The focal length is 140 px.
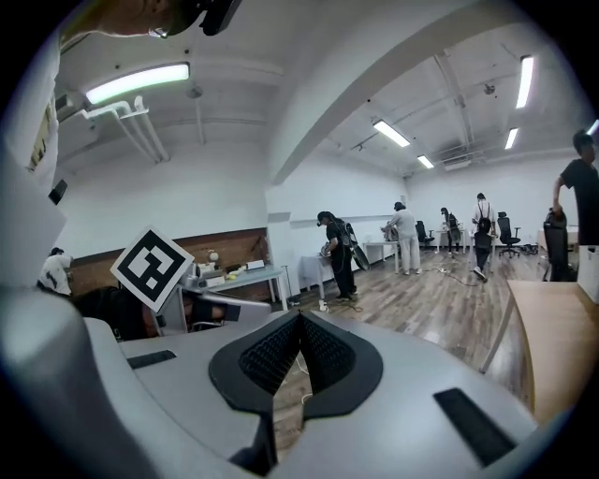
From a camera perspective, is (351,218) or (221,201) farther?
(351,218)

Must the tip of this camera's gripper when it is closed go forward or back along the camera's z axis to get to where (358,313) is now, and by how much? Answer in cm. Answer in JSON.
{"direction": "forward", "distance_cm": 140.3}

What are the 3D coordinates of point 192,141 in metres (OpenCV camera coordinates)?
(-1.601, -1.458, 1.506)

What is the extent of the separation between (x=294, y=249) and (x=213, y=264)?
112.4 cm

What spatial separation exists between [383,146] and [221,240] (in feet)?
11.431

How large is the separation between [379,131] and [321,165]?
1259 millimetres

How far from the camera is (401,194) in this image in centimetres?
343.7

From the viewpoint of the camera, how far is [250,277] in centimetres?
147.1

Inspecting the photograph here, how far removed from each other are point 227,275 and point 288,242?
932 millimetres

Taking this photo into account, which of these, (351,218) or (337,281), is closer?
(337,281)

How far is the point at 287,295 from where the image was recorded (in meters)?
1.991

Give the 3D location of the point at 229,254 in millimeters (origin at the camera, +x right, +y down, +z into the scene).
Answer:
(-941, 177, 1737)

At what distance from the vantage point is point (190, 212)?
5.006 ft

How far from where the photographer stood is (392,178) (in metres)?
3.333

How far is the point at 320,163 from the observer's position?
2.390 metres

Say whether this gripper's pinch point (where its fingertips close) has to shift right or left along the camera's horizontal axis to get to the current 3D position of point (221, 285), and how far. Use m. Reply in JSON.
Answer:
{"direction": "left", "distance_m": 0.805}

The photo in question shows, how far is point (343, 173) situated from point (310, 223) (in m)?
1.337

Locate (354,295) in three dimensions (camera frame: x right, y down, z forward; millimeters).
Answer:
(762, 785, 1879)

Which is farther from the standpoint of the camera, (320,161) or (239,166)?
(320,161)

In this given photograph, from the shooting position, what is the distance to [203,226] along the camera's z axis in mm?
1589

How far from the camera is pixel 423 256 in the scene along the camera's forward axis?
2633 millimetres

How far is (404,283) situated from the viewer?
6.220 ft

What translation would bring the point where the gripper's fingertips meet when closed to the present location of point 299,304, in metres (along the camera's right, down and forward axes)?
(-0.009, 0.847, 1.773)

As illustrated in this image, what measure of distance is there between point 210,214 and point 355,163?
2.978 meters

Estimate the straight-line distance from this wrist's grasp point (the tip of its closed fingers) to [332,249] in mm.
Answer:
1694
